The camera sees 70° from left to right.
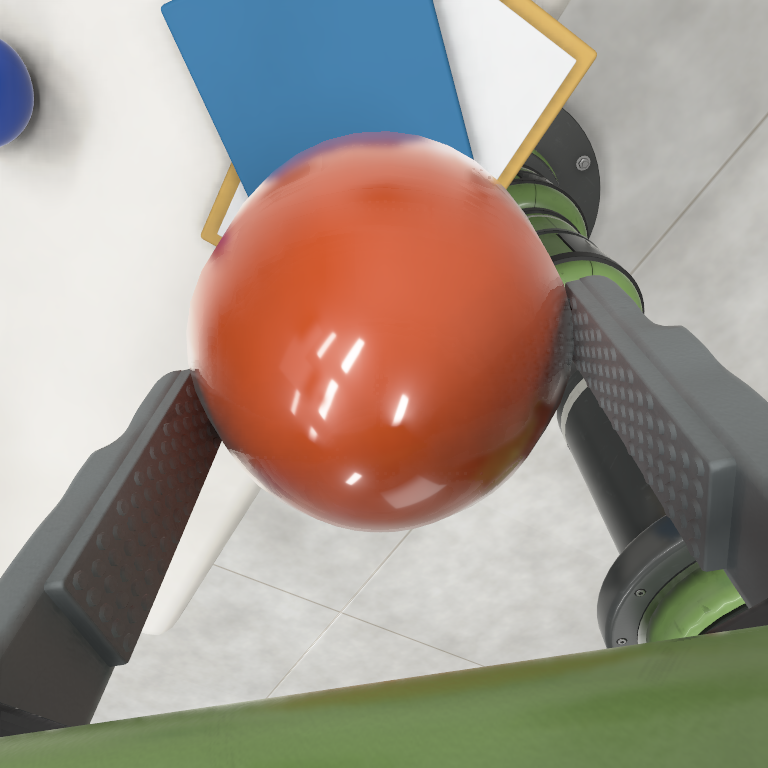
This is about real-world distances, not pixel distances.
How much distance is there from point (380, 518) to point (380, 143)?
0.291 ft

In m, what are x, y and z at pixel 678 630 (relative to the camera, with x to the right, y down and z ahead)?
(0.142, 0.119, 0.266)

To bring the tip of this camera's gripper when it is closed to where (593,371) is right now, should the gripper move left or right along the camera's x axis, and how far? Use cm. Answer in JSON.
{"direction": "right", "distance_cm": 4.7}

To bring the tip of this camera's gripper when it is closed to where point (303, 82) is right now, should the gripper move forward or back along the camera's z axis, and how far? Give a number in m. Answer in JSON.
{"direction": "forward", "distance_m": 0.167}

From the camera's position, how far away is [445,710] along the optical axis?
43mm

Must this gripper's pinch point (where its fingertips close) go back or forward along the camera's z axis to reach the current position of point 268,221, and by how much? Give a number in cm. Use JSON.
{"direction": "back", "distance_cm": 3.2}

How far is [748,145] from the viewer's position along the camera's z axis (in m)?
1.045

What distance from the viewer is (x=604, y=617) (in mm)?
300

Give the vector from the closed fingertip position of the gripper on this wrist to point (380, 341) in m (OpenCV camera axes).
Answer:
(0.000, -0.001, -0.047)

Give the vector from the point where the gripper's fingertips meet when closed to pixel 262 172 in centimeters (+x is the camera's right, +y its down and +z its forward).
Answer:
(-7.4, -12.3, 19.2)

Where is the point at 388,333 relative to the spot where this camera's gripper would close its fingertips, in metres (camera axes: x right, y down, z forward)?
(0.001, -0.003, -0.047)

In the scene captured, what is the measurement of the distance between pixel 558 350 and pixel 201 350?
80 millimetres

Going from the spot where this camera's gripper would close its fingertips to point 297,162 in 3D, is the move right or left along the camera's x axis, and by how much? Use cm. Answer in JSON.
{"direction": "left", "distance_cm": 2.1}

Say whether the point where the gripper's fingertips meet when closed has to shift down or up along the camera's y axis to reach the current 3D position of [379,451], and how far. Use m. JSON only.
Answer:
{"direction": "down", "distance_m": 0.018}

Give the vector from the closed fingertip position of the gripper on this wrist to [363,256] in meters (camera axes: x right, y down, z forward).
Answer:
(-0.003, -0.018, -0.042)

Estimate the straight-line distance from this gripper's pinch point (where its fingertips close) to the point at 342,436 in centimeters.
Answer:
5.0

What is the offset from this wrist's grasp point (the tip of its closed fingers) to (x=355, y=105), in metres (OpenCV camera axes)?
(-0.016, -0.155, 0.173)

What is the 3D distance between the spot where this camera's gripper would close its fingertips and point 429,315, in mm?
46

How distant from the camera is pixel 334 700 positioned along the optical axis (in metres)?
0.047

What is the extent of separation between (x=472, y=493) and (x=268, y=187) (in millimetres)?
85
